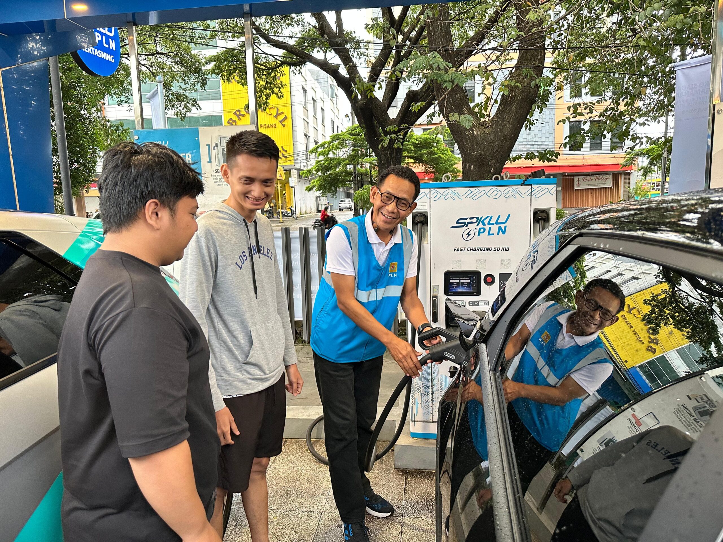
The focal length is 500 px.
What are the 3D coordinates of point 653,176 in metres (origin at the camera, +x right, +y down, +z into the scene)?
(21.53, -6.94, 36.53)

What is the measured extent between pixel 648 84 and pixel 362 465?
6.38 meters

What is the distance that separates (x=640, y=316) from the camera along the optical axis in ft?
3.51

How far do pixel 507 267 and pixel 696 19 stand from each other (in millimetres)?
3353

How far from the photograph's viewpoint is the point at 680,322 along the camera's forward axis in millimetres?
984

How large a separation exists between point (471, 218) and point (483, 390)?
70.7 inches

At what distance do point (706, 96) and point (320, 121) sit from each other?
41950 mm

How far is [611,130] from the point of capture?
265 inches

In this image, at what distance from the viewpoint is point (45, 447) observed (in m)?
1.38

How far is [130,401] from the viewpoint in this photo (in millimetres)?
1041

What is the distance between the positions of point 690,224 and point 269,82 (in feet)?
36.3

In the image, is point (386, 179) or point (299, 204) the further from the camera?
point (299, 204)

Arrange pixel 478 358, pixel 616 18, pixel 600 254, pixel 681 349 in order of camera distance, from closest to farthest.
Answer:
1. pixel 681 349
2. pixel 600 254
3. pixel 478 358
4. pixel 616 18

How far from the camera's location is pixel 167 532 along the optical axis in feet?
3.90

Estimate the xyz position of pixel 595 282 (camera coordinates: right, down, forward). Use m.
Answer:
(0.58, 0.03, 1.24)

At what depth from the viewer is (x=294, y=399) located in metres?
4.27

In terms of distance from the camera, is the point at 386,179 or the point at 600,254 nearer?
the point at 600,254

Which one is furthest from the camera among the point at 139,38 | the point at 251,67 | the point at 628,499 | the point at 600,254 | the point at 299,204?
the point at 299,204

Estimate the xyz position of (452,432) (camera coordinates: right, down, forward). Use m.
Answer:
(0.31, 0.55, 1.68)

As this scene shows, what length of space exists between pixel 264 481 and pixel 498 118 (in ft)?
17.9

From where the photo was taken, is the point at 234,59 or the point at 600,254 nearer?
the point at 600,254

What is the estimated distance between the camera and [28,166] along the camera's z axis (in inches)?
166

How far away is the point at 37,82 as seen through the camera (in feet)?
14.1
